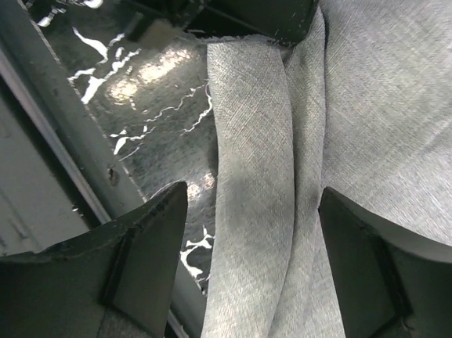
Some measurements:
I need the approach-axis distance from the fingertips to the cloth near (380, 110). (Unit: metres) Use a full sentence. The remaining forward travel before the fingers are even with the cloth is 0.038 m.
Tell me the sideways offset of the cloth relative to the end effector. (Unit: metres) Use a full sentence. Measured sideways from the fingers, the position of the cloth is 0.068 m right.
